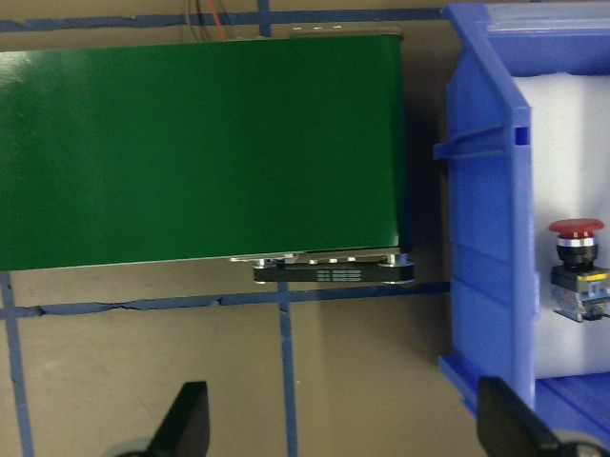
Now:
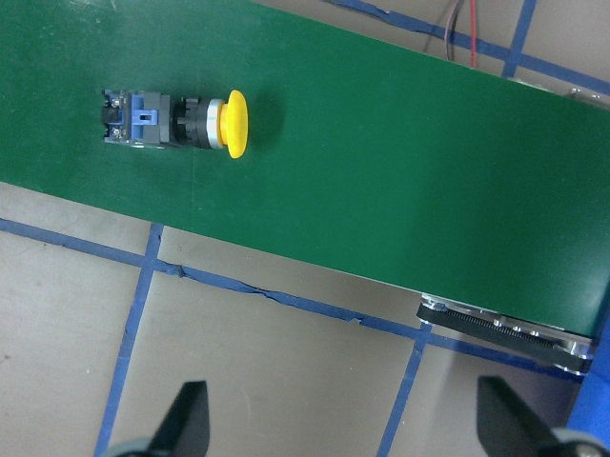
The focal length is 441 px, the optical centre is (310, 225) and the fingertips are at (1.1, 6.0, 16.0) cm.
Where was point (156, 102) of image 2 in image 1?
out of view
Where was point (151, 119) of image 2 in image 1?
out of view
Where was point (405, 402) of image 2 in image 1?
[292, 362]
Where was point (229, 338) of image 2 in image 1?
[107, 357]
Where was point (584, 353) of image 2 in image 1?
[404, 262]
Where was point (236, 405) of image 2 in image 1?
[139, 415]
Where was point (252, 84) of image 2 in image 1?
out of view
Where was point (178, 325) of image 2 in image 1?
[57, 359]
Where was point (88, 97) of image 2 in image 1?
out of view
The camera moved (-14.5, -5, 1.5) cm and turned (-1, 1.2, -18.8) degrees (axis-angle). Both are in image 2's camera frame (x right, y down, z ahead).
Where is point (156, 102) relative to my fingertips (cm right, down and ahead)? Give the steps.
In image 1: out of view, so can't triangulate
Depth by eye: about 25.3 cm
Right of the camera = (x - centre x) * depth / focal length = (156 - 310) * 25.3 / 441 = -8.8 cm
Down from the camera = (y - centre y) * depth / focal length = (102 - 225) * 25.3 / 441 = -7.1 cm
From the fingertips = (right, down, depth) - fingertips = (-8.8, -7.1, 25.3) - (1.1, 6.0, 16.0) = (-9.9, -13.1, 9.3) cm
Between the fingers? no
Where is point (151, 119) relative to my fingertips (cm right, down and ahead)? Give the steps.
In image 1: out of view, so can't triangulate
Depth by eye: about 25.3 cm
Right of the camera = (x - centre x) * depth / focal length = (151 - 310) * 25.3 / 441 = -9.1 cm
Down from the camera = (y - centre y) * depth / focal length = (119 - 225) * 25.3 / 441 = -6.1 cm
From the fingertips = (right, down, depth) - fingertips = (-9.1, -6.1, 25.3) - (1.1, 6.0, 16.0) = (-10.2, -12.1, 9.3) cm
Between the fingers? no
